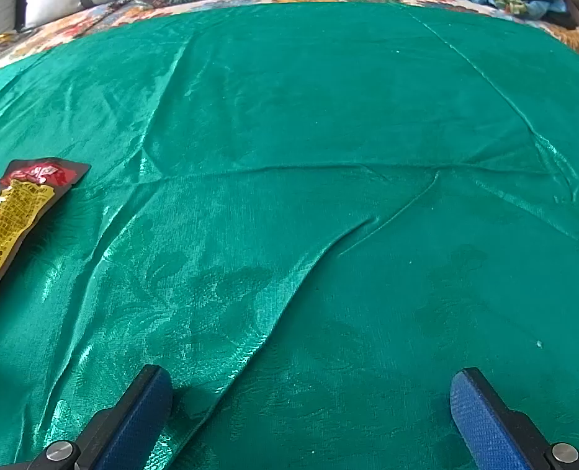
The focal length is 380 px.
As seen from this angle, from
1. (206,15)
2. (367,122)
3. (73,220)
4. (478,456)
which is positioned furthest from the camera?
(206,15)

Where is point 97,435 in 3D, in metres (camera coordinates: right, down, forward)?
(-0.045, 0.045, 0.072)

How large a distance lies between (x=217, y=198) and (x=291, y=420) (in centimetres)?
10.2

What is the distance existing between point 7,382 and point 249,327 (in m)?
0.10

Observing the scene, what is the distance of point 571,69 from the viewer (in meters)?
0.30

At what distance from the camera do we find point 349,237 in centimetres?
15.1

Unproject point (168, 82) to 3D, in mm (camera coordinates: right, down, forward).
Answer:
(-92, -117, 266)

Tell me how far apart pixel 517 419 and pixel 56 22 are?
1348 mm

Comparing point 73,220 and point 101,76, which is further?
point 101,76

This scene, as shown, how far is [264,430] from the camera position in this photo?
10.3 cm

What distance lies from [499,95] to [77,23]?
1.04m

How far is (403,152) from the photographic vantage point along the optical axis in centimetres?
18.9

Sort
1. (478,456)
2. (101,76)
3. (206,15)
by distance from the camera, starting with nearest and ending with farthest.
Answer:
(478,456), (101,76), (206,15)

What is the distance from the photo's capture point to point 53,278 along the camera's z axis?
5.72 inches

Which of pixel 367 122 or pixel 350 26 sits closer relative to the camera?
pixel 367 122

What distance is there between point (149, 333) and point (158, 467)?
0.156ft

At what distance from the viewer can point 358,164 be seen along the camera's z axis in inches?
7.20

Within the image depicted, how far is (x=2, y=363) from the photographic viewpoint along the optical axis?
4.61 inches

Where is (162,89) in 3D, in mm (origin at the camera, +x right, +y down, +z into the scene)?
(-94, -108, 259)

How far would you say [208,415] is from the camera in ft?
0.35

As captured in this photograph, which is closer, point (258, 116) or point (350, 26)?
point (258, 116)

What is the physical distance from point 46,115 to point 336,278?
0.28 meters

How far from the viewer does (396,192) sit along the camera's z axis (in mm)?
168
